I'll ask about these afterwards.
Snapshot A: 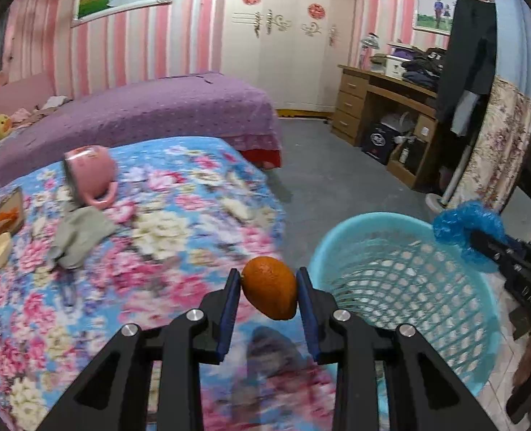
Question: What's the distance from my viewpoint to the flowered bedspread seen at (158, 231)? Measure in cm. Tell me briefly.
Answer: 20.5 cm or so.

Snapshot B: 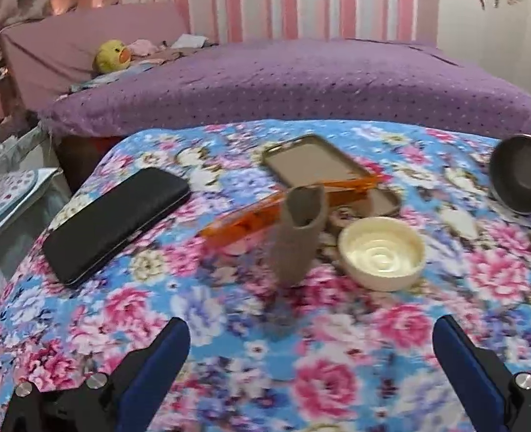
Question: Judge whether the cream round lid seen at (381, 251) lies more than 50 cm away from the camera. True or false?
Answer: False.

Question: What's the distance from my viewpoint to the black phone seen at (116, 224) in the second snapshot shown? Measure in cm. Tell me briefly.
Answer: Looks like 24.5 cm.

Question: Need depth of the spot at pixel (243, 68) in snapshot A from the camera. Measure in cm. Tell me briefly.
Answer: Maybe 192.2 cm.

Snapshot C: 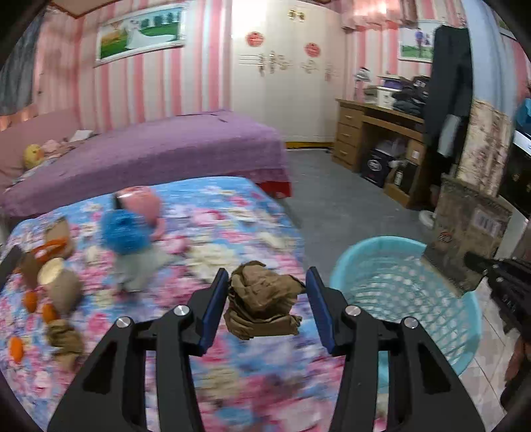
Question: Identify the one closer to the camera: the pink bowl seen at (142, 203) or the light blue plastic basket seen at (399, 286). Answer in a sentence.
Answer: Pretty sure it's the pink bowl.

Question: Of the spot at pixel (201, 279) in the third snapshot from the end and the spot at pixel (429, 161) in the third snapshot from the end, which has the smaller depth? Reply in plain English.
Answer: The spot at pixel (201, 279) in the third snapshot from the end, by the look of it.

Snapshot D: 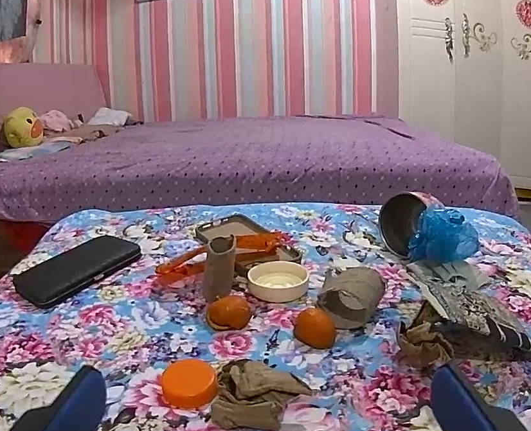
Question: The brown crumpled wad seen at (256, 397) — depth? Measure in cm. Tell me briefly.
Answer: 21.2 cm, roughly.

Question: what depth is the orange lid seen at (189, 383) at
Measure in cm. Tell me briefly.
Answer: Depth: 24.9 cm.

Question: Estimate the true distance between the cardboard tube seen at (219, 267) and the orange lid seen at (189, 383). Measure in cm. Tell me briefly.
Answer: Just about 13.5 cm.

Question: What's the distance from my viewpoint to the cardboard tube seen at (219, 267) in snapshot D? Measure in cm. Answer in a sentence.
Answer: The camera is 36.7 cm from the cardboard tube seen at (219, 267) in snapshot D.

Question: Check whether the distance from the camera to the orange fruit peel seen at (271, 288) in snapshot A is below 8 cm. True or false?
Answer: False.

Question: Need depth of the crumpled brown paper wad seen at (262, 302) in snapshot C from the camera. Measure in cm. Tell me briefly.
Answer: About 10.1 cm from the camera.

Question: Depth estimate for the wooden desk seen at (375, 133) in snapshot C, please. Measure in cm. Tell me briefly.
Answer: Maybe 176.4 cm.

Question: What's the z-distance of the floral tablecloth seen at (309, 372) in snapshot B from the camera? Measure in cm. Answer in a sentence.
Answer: The camera is 14.3 cm from the floral tablecloth seen at (309, 372) in snapshot B.

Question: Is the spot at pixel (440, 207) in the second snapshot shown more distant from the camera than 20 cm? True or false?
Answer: True.

